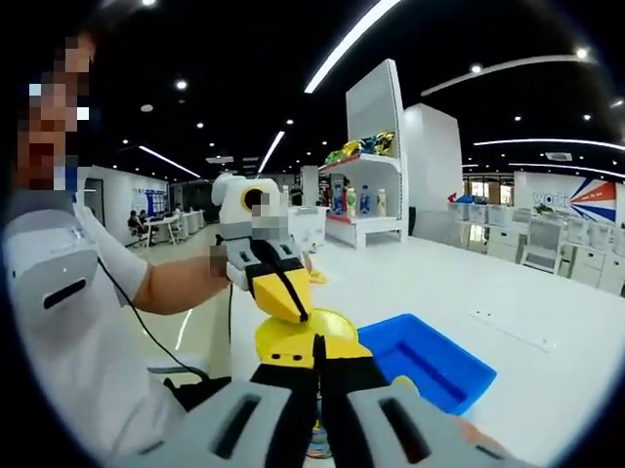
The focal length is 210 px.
Q1. Along the viewing direction, how far away is pixel (286, 369) in meters? Number only.
A1. 0.07

Q2. For this image, determine the depth of pixel (419, 195). Give it in meters. Number only.
A2. 2.74

Q3. Tell which is farther away: pixel (400, 214) or pixel (437, 154).
A3. pixel (437, 154)

Q4. Give the depth of pixel (305, 212) relative to the camera. Give it in meters. Number only.
A4. 1.16

Q5. Estimate depth: pixel (420, 177). Give it in meters. Number only.
A5. 2.68

